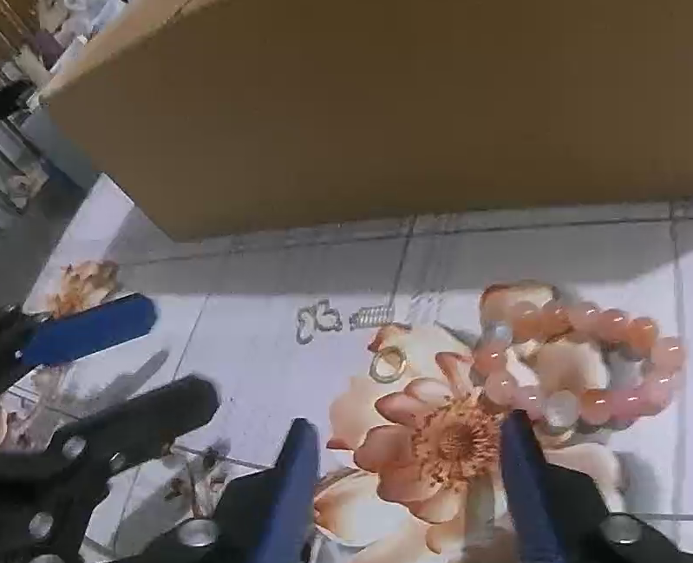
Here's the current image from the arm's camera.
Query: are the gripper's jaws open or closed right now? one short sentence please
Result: the gripper is open, with a wide gap between its jaws.
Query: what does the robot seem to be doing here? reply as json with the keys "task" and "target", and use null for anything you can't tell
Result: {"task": "reaching toward small jewelry items on a flat surface, maybe to pick one up", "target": null}
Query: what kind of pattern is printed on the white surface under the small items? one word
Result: floral
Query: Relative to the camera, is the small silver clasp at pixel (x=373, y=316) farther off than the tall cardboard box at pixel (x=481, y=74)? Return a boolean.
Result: True
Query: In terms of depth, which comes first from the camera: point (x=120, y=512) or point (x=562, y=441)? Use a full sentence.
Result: From the camera's viewpoint, the closer of point (x=120, y=512) and point (x=562, y=441) is point (x=562, y=441).
